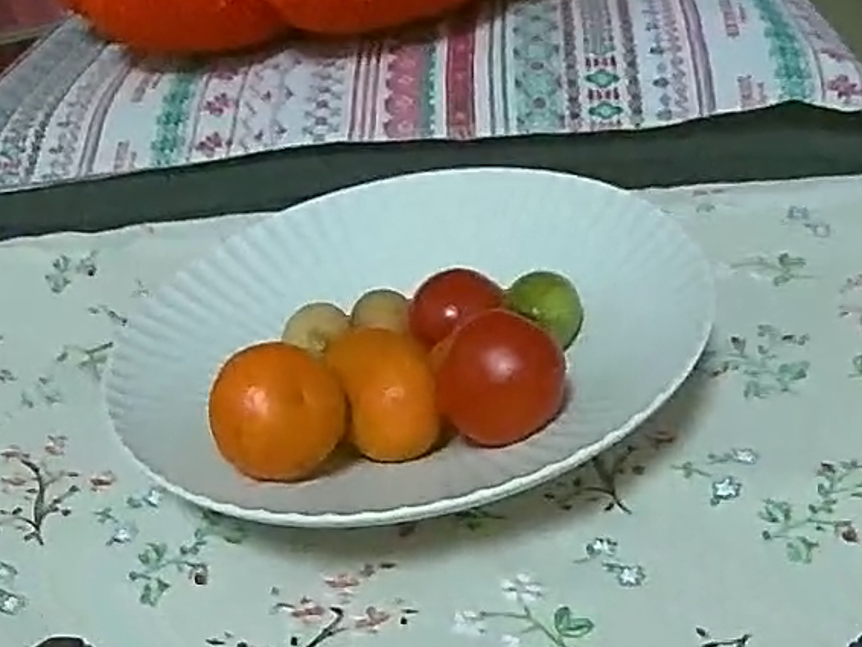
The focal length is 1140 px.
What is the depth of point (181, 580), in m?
0.350
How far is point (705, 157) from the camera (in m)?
0.523
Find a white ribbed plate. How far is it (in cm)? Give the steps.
Position in the image: (644, 285)
Endpoints: (109, 418), (711, 277)
Apparent size = √((711 - 109)² + (418 - 277)²) = 618 px
True size ≈ 20.8 cm
Depth = focal length · true size / apparent size = 1140 · 20.8 / 618 = 38.4 cm
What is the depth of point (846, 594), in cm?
31.1
